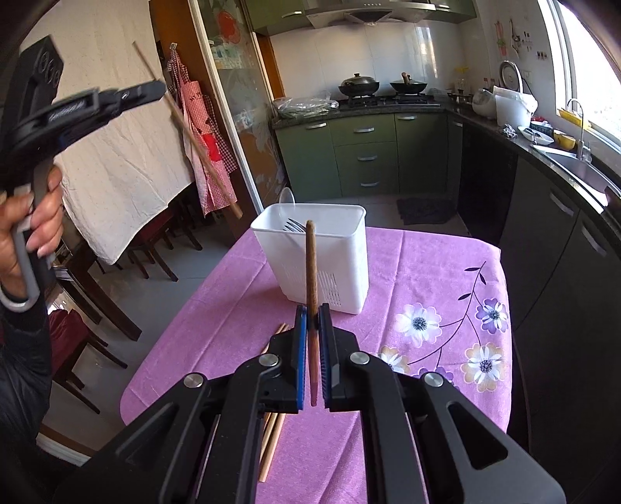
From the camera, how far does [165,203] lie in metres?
0.999

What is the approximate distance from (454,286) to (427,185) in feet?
5.342

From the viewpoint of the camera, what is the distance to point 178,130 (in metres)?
1.056

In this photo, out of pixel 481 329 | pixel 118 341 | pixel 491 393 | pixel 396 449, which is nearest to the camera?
pixel 396 449

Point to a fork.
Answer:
(293, 225)

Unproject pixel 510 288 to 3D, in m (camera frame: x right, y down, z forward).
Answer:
(0.942, 0.152, 0.811)

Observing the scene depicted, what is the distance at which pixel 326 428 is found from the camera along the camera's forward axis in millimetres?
235

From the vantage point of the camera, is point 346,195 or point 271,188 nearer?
point 271,188

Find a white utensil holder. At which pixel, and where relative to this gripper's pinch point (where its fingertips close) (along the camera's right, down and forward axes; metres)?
(322, 268), offset (0.017, -0.021, 0.172)

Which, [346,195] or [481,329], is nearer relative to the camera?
[481,329]

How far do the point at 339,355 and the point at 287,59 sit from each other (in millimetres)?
2311

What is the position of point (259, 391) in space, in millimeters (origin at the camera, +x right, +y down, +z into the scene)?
(-16, 43, 66)

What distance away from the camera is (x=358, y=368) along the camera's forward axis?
7.4 centimetres

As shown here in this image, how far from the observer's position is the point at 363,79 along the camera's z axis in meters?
1.373

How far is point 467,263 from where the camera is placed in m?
0.368

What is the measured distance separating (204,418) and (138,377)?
43.5 cm

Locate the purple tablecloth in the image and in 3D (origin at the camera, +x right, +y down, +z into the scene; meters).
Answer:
[408, 271], at (0.174, 0.028, 0.391)

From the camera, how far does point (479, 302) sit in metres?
0.303

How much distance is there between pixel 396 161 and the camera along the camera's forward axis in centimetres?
159.6

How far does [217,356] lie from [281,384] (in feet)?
1.078
